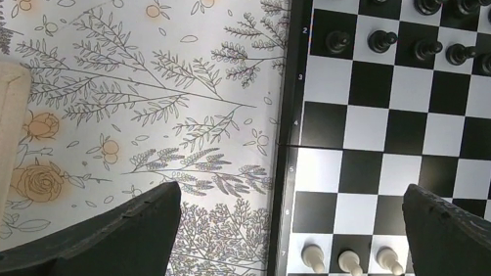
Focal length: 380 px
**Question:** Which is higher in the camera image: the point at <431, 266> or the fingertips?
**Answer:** the fingertips

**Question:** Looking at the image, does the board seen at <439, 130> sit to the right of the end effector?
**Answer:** yes

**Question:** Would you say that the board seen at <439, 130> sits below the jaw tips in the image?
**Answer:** no

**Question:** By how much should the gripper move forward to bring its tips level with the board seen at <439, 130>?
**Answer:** 11.4 centimetres

